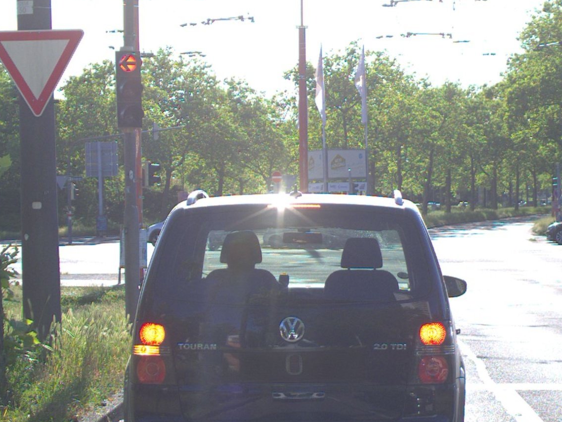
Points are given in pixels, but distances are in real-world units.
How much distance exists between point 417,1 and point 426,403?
75.4ft

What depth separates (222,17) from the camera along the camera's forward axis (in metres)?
32.8

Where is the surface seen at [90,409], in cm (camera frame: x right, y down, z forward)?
(-132, 136, 1173)

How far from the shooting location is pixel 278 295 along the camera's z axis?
9.75 metres

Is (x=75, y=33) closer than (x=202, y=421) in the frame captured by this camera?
No

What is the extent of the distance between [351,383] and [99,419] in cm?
381

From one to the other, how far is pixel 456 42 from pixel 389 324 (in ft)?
102

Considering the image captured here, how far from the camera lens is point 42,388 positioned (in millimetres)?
12887

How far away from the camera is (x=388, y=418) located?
26.0 ft

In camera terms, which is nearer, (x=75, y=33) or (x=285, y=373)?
(x=285, y=373)

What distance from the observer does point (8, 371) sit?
12.3 m

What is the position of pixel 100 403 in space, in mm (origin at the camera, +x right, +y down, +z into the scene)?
(-1302, 1382, 12281)

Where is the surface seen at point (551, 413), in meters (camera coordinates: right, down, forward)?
(2.07, 1.54, 12.88)

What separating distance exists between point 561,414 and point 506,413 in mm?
428

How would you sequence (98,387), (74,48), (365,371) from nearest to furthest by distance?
(365,371)
(98,387)
(74,48)

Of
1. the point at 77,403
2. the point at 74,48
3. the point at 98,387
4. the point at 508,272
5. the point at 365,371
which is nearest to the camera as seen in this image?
the point at 365,371

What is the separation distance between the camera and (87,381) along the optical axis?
13.3 meters

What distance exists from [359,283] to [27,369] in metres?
3.97

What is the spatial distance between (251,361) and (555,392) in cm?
731

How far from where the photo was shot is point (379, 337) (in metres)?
7.92

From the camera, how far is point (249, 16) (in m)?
33.0

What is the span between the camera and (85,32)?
1462 centimetres

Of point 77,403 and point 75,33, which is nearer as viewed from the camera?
point 77,403
